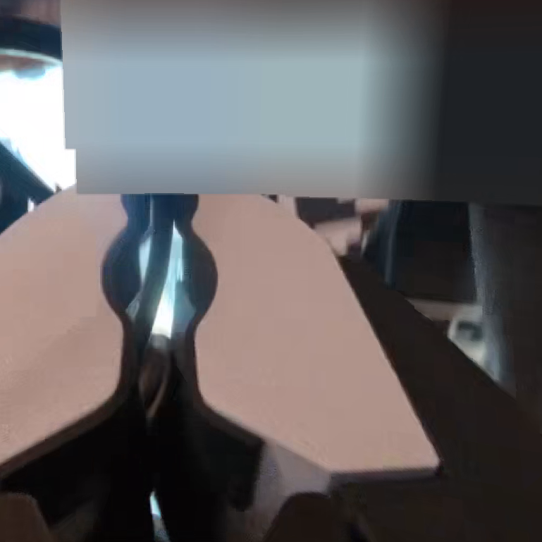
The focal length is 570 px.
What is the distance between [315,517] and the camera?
0.06m

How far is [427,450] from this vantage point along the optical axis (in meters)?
0.07

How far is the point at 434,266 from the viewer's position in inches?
12.84

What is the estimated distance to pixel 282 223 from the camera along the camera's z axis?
0.10 metres

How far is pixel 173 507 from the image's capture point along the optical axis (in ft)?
0.34

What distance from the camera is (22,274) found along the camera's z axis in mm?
85
